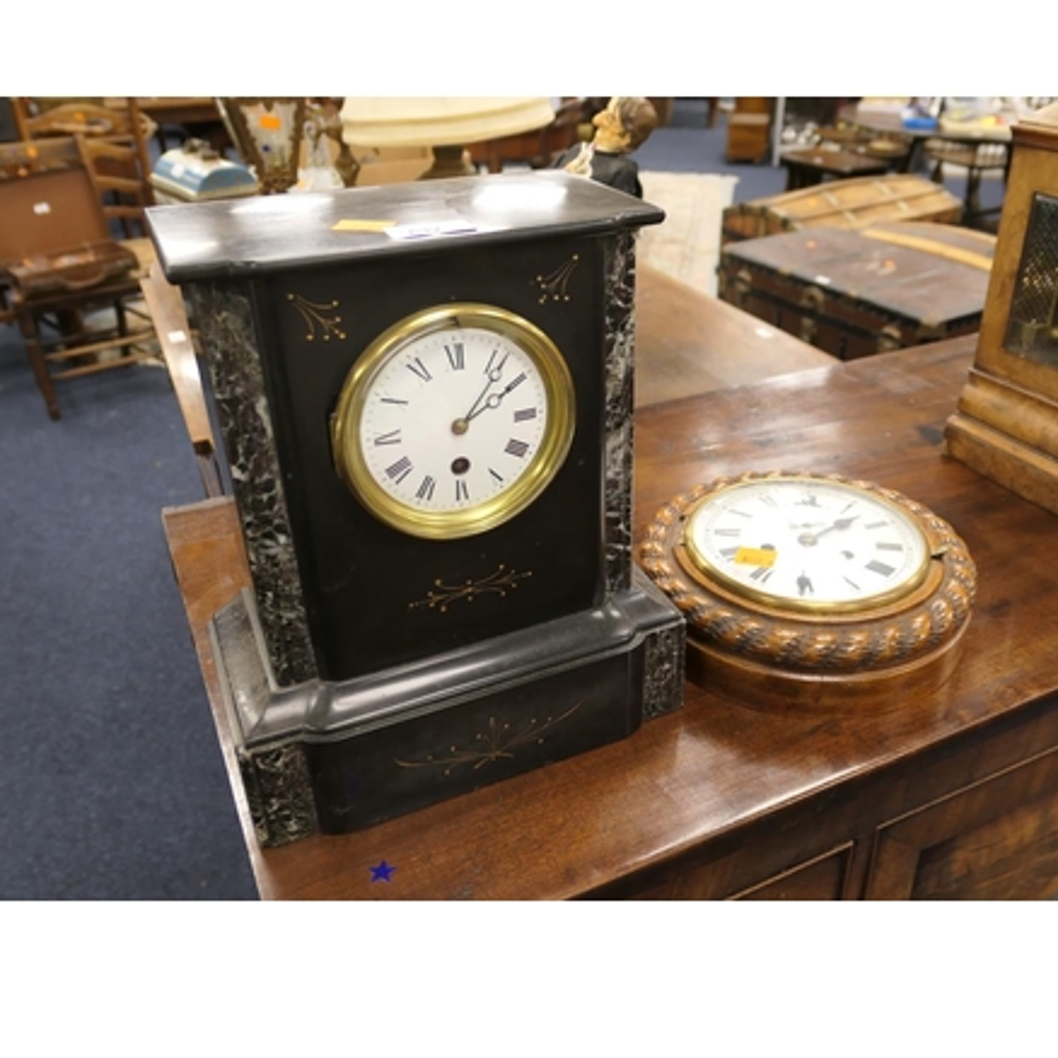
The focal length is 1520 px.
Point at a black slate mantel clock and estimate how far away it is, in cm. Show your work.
Pixel: (426, 486)
Endpoints: (411, 187), (436, 800)
Span in the image = sqrt((436 - 411)**2 + (800 - 187)**2) = 614 px
Actual span ~ 36.4 cm
Distance = focal length * actual span / span in the image = 1520 * 36.4 / 614 = 90.1 cm
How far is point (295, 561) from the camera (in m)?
0.88
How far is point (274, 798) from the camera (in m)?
0.91
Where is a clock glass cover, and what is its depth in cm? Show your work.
Pixel: (455, 421)
Endpoints: (356, 496), (554, 346)
Span in the image = sqrt((554 - 356)**2 + (496 - 346)**2) = 248 px
Actual span ~ 14.4 cm
Distance = focal length * actual span / span in the image = 1520 * 14.4 / 248 = 88.3 cm
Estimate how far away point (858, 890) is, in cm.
106.3
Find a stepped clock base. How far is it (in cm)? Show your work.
Pixel: (438, 716)
Endpoints: (240, 759), (679, 663)
Span in the image = sqrt((679 - 240)**2 + (759 - 663)**2) = 449 px
Actual span ~ 27.9 cm
Distance = focal length * actual span / span in the image = 1520 * 27.9 / 449 = 94.4 cm
